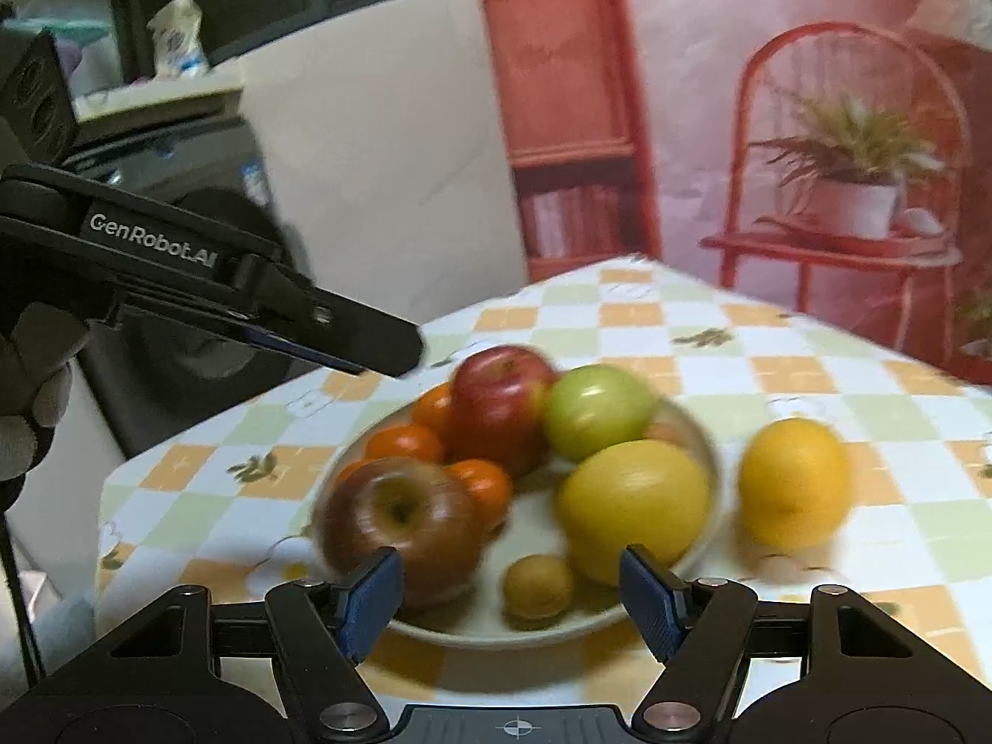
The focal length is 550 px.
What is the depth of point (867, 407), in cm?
30.1
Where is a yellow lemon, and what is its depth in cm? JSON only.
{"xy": [640, 491], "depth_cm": 19.3}
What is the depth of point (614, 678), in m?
0.187
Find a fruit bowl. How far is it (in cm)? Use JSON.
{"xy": [472, 621], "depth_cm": 21.2}
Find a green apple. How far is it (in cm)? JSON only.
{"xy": [600, 405], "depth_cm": 22.9}
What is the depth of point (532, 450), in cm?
26.3
